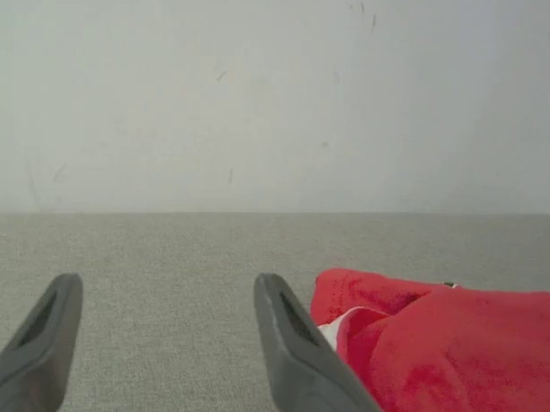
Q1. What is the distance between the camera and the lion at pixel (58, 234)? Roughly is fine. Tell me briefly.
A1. I don't see any lion in this image.

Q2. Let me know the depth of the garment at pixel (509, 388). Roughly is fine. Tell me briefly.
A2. Looks like 23 centimeters.

